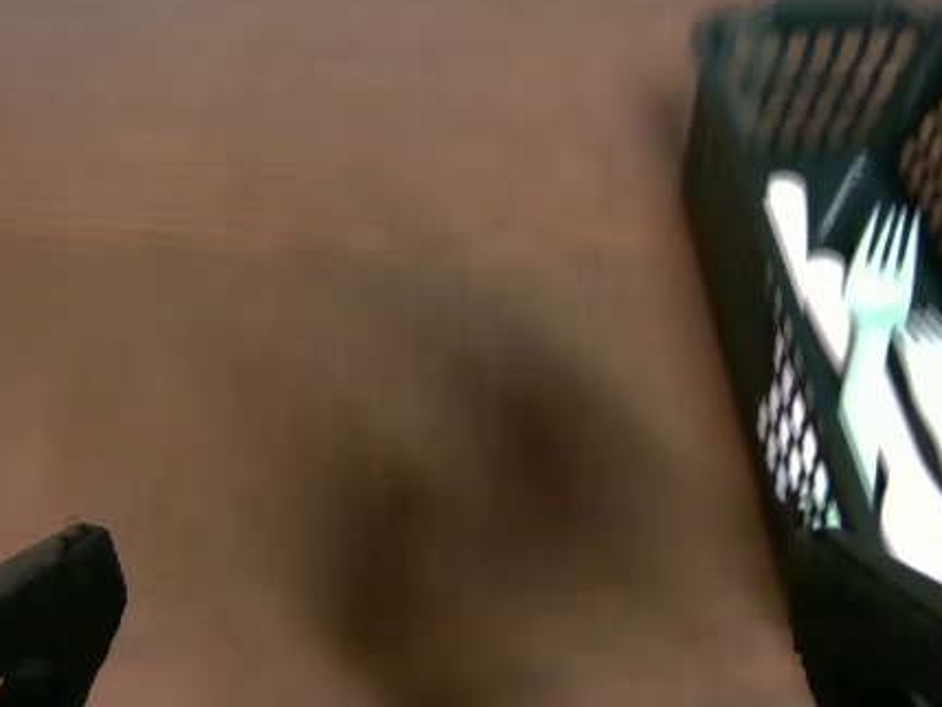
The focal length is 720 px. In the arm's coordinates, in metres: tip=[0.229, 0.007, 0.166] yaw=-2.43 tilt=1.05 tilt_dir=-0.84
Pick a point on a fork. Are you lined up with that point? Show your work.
Fork: at (936, 358)
Spot straight below the gripper: (451, 702)
Error right in the picture ≈ 0.205 m
Error up in the picture ≈ 0.129 m
Picture right, in the arm's axes = (cos(yaw), sin(yaw)) = (cos(-2.43), sin(-2.43)) = (-0.757, -0.653)
Picture up, in the arm's axes = (-sin(yaw), cos(yaw)) = (0.653, -0.757)
Move = error right × picture right + error up × picture up = 0.205 × (-0.757, -0.653) + 0.129 × (0.653, -0.757) = (-0.071, -0.232) m
New position = tip + move = (0.229, 0.007) + (-0.071, -0.232) = (0.158, -0.225) m
Distance to move = √((-0.071)² + (-0.232)²) = 0.243 m
Lined up (within 0.02 m)? 0.243 ≥ 0.02, so no
